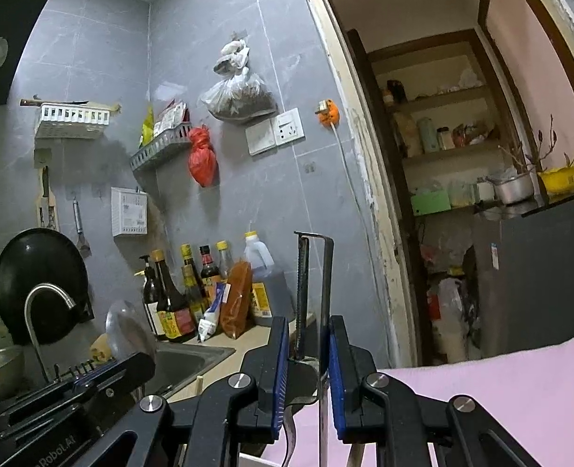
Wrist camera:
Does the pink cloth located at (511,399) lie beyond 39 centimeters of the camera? No
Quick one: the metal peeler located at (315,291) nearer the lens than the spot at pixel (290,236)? Yes
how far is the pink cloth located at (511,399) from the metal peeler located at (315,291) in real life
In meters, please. Roughly 0.311 meters
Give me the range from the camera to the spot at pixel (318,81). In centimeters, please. Roughly 69.2 centimeters
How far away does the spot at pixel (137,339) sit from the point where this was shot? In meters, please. Roughly 0.164 meters
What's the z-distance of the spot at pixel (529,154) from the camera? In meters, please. Roughly 1.248 meters
